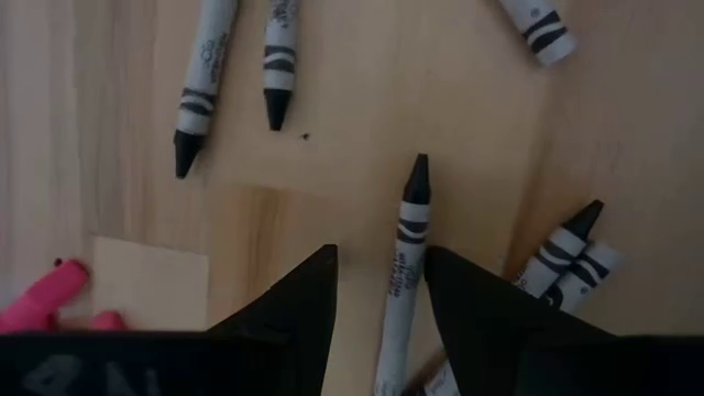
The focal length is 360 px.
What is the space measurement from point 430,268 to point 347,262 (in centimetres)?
2.6

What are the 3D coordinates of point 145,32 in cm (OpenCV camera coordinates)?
(-6.1, -4.9, 10.3)

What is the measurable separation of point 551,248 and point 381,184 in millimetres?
52

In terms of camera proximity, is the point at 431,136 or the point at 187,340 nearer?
the point at 187,340

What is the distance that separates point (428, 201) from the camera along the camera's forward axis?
99mm

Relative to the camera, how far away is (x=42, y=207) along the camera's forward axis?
0.118m

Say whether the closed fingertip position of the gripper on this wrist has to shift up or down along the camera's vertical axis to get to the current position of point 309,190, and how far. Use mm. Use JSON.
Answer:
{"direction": "up", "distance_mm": 22}

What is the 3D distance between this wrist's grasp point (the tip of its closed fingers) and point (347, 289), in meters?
0.016

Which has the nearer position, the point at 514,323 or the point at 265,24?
the point at 514,323

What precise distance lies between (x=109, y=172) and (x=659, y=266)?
16.9cm

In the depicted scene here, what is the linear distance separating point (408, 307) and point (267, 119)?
70 millimetres

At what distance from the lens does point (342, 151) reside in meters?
0.104

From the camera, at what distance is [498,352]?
0.221 ft

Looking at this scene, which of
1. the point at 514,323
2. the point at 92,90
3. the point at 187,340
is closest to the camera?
the point at 187,340

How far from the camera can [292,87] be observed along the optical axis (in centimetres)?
9.9

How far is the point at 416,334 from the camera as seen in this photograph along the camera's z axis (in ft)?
0.374

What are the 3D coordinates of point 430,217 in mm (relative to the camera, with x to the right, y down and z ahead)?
(23, 5, 106)

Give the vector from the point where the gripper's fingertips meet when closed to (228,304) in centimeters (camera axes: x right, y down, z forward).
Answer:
(-5.2, 1.5, 0.9)

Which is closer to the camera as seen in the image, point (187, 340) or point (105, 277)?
point (187, 340)

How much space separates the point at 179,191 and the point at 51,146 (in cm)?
4.5

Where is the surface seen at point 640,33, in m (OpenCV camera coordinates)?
(0.074, -0.043, 0.091)

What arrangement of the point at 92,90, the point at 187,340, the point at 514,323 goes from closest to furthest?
the point at 187,340 → the point at 514,323 → the point at 92,90

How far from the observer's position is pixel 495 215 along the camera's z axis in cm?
10.4

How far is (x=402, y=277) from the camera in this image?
104 mm

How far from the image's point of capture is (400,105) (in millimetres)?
100

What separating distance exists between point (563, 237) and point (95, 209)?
0.145m

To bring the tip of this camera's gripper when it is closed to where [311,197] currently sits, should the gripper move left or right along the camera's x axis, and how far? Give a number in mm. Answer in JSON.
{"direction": "left", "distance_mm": 23}
